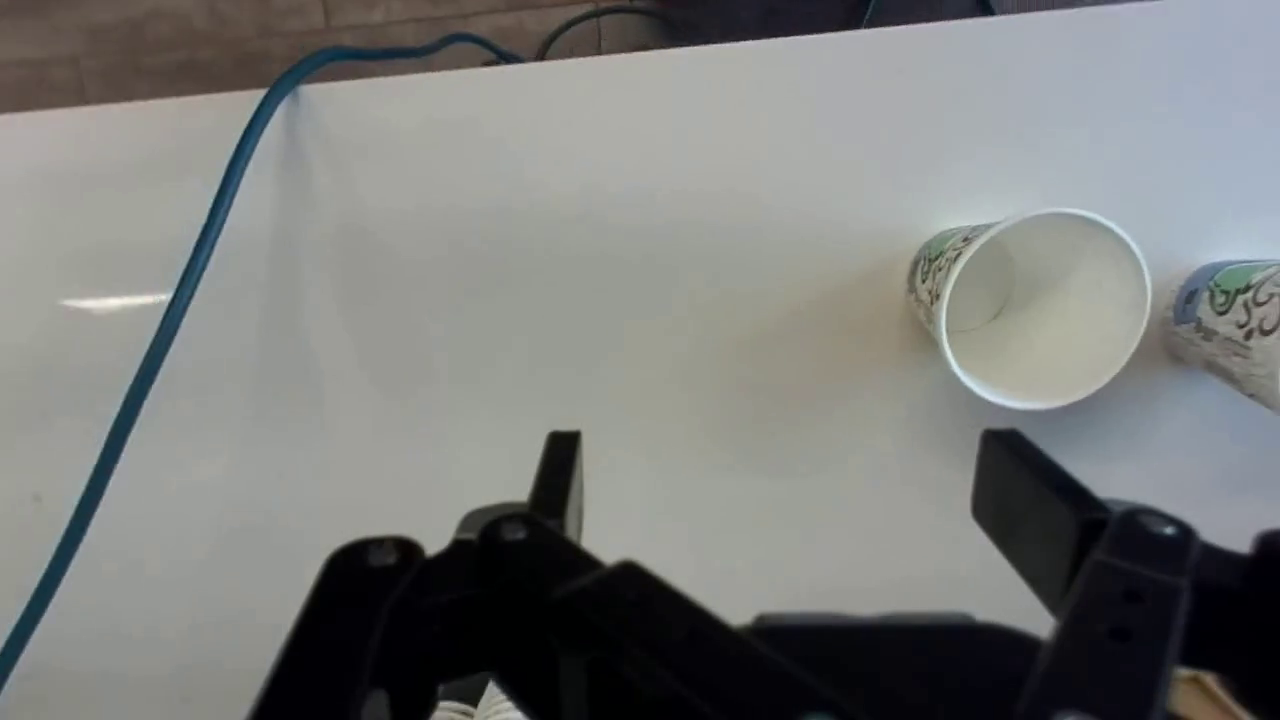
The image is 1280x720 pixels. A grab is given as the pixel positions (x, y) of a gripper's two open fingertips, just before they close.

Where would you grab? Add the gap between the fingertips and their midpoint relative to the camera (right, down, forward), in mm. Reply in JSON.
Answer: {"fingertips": [[958, 204], [996, 250]], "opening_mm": 28, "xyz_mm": [152, -62, 334]}

